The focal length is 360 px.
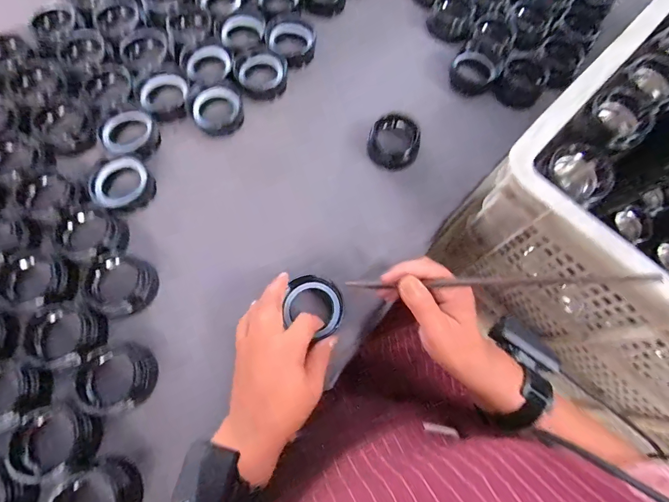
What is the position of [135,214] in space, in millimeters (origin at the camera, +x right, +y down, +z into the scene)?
(-235, -43, 434)

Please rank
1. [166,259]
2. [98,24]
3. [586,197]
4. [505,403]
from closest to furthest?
1. [505,403]
2. [586,197]
3. [166,259]
4. [98,24]

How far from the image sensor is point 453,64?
1.674 feet

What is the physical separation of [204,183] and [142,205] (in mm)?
80

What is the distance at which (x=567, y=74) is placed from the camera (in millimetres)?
502

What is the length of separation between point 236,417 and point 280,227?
24.0 cm

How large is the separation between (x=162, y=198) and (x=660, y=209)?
28.82 inches

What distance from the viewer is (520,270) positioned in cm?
47.8

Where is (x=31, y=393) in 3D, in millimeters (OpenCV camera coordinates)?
(-289, 136, 356)

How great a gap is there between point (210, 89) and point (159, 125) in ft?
0.28

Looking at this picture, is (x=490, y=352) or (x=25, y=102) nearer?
(x=490, y=352)

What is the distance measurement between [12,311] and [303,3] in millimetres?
541

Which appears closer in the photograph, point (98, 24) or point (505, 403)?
point (505, 403)

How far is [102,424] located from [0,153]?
33.4cm

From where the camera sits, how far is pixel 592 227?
0.32m

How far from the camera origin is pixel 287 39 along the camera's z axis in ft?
1.67

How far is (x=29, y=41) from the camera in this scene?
1.586 ft

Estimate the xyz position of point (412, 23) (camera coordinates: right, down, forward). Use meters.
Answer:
(0.124, -0.359, 0.559)

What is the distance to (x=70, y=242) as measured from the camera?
0.40 m

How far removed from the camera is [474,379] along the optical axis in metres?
0.32

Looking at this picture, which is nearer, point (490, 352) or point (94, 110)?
point (490, 352)

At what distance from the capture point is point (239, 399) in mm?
322

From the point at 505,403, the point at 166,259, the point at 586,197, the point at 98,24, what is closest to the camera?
the point at 505,403
